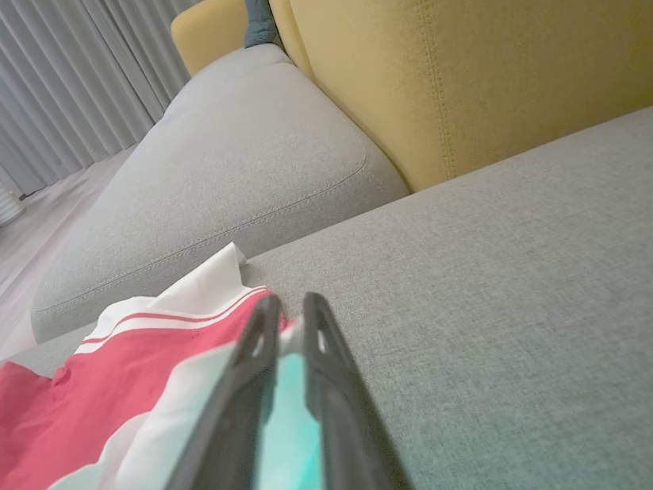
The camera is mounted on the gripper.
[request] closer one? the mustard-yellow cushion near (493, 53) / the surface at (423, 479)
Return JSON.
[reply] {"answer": "surface at (423, 479)"}
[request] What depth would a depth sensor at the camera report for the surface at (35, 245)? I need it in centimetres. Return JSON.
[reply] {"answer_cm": 202.7}
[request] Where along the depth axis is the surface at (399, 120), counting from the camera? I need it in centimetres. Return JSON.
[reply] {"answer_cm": 47.5}
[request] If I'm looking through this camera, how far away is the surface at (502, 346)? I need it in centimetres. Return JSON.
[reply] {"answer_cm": 16.4}
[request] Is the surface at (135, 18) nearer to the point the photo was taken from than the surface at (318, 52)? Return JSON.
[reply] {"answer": false}
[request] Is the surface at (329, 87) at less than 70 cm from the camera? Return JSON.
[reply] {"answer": false}
